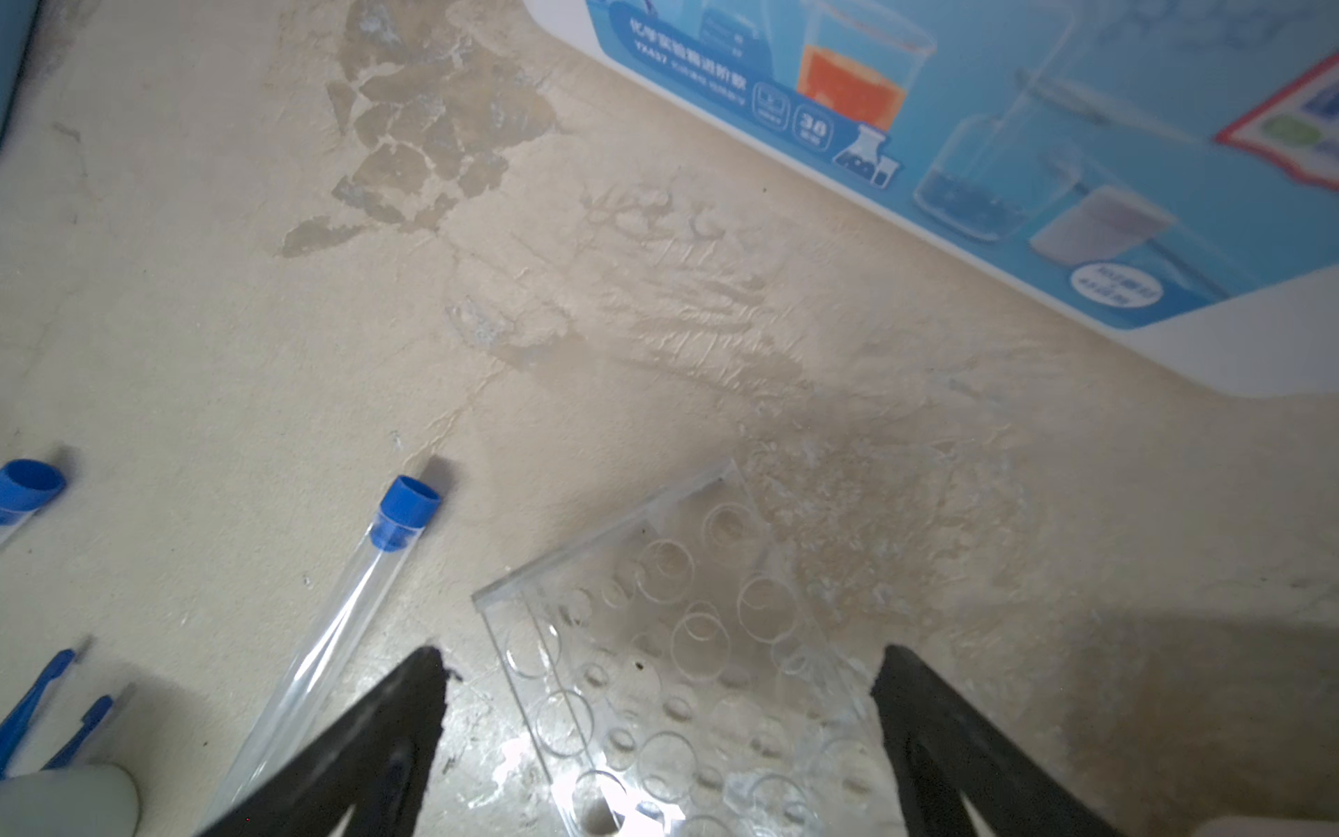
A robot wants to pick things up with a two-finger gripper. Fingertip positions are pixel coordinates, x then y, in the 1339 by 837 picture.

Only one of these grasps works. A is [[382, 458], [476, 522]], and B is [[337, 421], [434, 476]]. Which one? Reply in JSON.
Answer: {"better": "A", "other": "finger_hits_object"}

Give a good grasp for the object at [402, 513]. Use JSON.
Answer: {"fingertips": [[373, 480], [453, 548]]}

